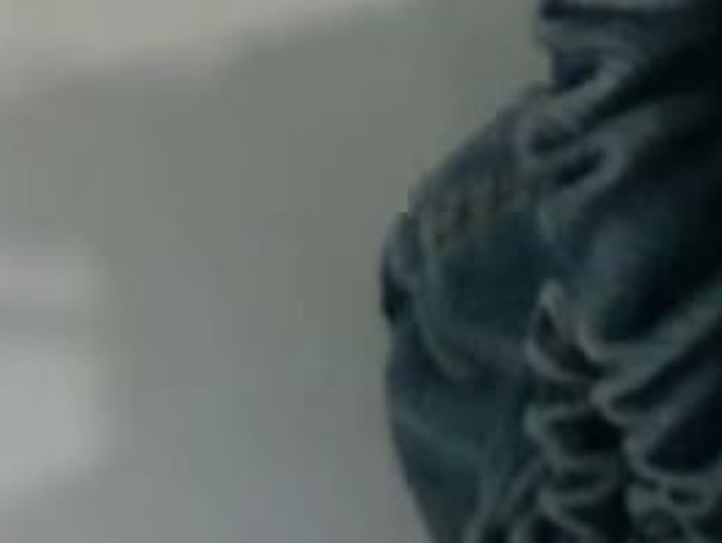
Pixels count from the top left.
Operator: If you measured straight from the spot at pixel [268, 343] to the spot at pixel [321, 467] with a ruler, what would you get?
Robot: ~23 mm
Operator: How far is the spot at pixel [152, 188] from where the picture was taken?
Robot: ~295 mm
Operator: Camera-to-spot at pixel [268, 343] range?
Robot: ~293 mm
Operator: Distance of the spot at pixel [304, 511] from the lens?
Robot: ~288 mm
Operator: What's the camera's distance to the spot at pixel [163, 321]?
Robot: ~291 mm
